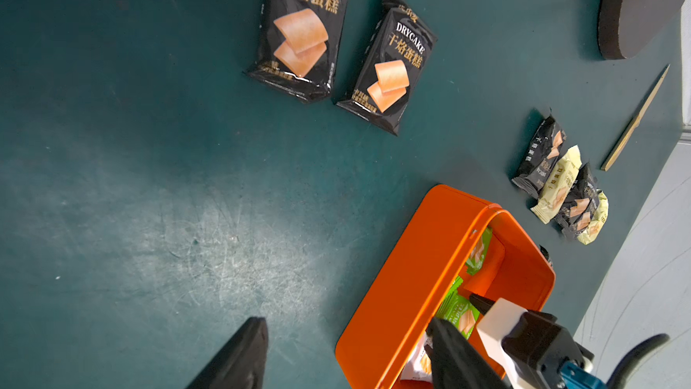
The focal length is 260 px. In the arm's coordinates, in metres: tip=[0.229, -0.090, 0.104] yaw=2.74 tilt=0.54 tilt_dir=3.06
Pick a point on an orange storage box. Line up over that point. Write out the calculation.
Orange storage box: pixel (407, 284)
Where the gripper would land: (279, 230)
Gap right in the picture ~ 0.087 m
Gap up in the picture ~ -0.052 m
Picture right, in the arm's axes = (cos(yaw), sin(yaw)) = (cos(2.74), sin(2.74)) = (-0.920, 0.391)
Picture up, in the arm's axes = (-sin(yaw), cos(yaw)) = (-0.391, -0.920)
Move = gap right * picture right + gap up * picture up = 0.087 * (-0.920, 0.391) + (-0.052) * (-0.391, -0.920) = (-0.060, 0.082) m
Target = tip + move = (0.229, -0.090) + (-0.060, 0.082) = (0.169, -0.008) m
Length of the move = sqrt((-0.060)**2 + 0.082**2) = 0.102 m
Lined up already (within 0.02 m)? 0.102 >= 0.02, so no
